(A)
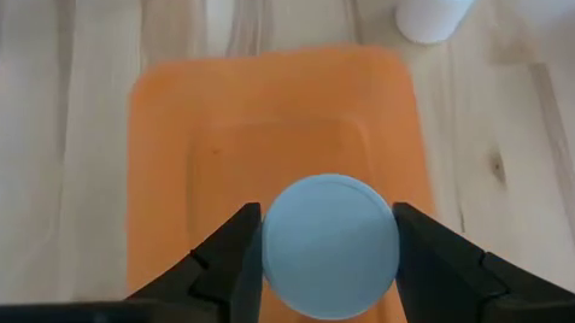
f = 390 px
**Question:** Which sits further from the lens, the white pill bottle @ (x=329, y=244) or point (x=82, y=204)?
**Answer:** Point (x=82, y=204).

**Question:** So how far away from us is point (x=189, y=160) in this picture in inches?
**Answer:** It's about 9.3 inches away.

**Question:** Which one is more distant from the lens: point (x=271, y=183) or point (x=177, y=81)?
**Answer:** I'd go with point (x=271, y=183).

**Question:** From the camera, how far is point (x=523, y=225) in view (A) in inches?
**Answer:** The depth is 8.9 inches.

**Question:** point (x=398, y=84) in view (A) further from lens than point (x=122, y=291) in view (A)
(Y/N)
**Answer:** N

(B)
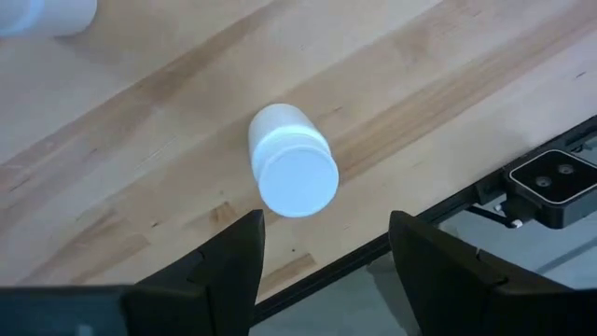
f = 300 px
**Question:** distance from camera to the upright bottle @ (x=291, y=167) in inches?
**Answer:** I'd estimate 5.1 inches.

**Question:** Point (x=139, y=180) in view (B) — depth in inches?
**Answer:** Somewhere near 7.5 inches.

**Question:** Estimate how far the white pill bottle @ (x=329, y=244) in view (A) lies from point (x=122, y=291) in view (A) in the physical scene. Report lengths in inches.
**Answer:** About 6.5 inches.

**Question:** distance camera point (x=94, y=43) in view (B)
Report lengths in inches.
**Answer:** Approximately 6.1 inches.

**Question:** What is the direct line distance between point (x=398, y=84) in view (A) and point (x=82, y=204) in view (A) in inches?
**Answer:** Just about 7.4 inches.

